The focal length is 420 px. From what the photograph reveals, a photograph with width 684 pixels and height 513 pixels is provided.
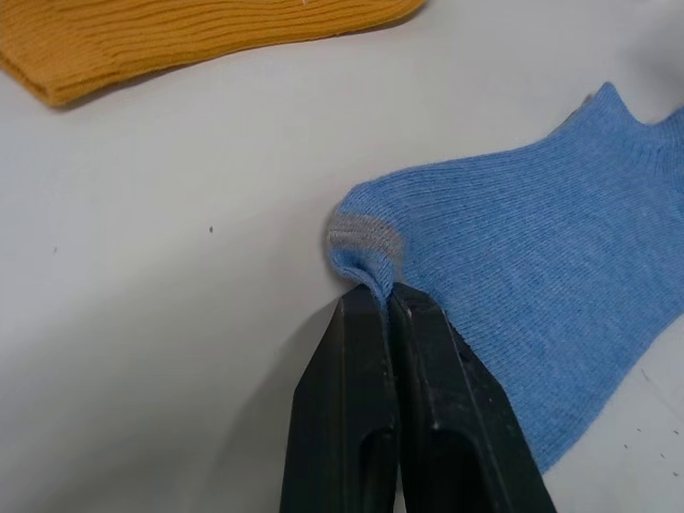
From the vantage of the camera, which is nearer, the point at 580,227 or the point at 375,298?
the point at 375,298

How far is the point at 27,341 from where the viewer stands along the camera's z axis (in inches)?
3.11

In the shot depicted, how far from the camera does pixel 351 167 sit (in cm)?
12.2

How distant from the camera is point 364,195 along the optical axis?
0.111 metres

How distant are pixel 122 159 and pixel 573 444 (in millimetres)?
128

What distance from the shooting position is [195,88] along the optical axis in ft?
0.404

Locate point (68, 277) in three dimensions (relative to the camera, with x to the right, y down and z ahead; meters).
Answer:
(-0.056, 0.005, 0.087)

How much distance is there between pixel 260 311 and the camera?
0.095 m

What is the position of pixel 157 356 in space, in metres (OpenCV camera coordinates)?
(-0.037, 0.020, 0.085)

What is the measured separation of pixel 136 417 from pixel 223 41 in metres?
0.112

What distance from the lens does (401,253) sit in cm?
10.5

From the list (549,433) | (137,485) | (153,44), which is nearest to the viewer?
(137,485)

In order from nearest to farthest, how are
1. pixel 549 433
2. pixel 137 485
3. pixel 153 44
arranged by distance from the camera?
pixel 137 485
pixel 549 433
pixel 153 44

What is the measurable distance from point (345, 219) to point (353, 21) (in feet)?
0.315

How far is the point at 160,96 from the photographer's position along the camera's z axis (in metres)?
0.118

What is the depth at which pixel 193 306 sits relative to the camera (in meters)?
0.092

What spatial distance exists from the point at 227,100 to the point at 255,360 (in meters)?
0.078

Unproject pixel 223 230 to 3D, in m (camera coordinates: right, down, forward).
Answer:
(-0.028, -0.006, 0.102)

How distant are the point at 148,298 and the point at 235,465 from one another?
0.126ft

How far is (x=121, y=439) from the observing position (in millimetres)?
76

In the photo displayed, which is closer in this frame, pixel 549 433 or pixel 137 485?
pixel 137 485

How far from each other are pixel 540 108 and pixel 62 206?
0.559ft

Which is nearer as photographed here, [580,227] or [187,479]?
[187,479]
